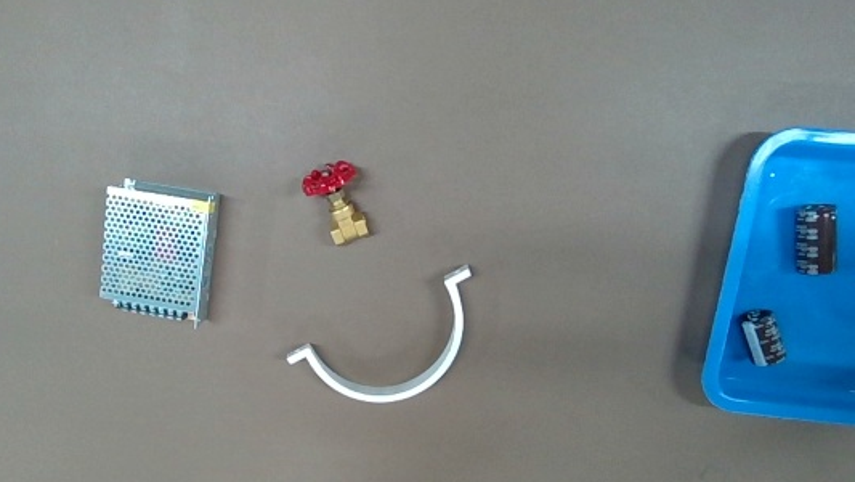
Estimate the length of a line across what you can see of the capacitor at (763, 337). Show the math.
Real size ≈ 5.3 cm
Edge pixels: (754, 310), (772, 364)
Apparent size = √((772 − 754)² + (364 − 310)²) = 57 px
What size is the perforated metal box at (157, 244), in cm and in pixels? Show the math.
Real size ≈ 12.5 cm
Edge pixels: (150, 313), (164, 185)
Apparent size = √((164 − 150)² + (313 − 185)²) = 129 px
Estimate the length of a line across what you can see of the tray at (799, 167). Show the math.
Real size ≈ 26.3 cm
Edge pixels: (778, 134), (778, 416)
Apparent size = 416 − 134 = 282 px
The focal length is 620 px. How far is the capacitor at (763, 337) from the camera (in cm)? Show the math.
Depth = focal length × real size / apparent size = 620 × 5.3 / 57 = 57.6 cm
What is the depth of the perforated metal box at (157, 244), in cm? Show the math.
Depth = focal length × real size / apparent size = 620 × 12.5 / 129 = 60.1 cm
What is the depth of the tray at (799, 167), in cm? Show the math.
Depth = focal length × real size / apparent size = 620 × 26.3 / 282 = 57.8 cm
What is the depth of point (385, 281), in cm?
61.9
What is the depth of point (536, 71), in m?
0.568
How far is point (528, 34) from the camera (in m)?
0.562
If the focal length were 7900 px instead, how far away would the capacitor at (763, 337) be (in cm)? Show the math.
Depth = focal length × real size / apparent size = 7900 × 5.3 / 57 = 734.6 cm
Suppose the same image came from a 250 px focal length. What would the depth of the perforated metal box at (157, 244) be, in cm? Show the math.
Depth = focal length × real size / apparent size = 250 × 12.5 / 129 = 24.2 cm
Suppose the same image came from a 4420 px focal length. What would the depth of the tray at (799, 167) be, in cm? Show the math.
Depth = focal length × real size / apparent size = 4420 × 26.3 / 282 = 412.2 cm
